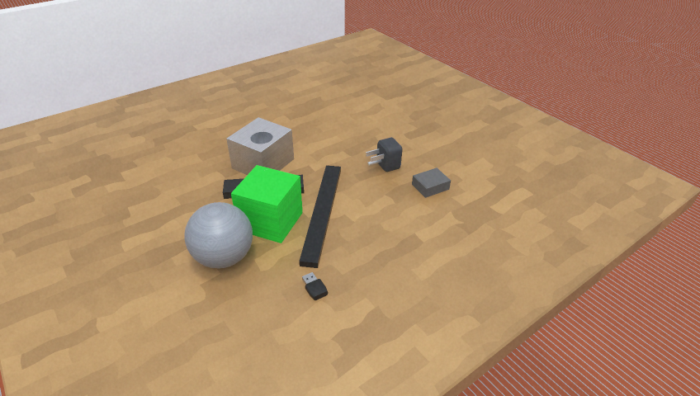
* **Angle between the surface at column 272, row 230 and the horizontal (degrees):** 90°
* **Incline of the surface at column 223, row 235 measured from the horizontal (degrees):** 50°
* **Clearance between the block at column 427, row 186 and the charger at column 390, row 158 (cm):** 3 centimeters
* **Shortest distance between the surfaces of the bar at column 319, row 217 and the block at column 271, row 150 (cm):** 5 centimeters
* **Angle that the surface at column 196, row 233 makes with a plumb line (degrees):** 41°
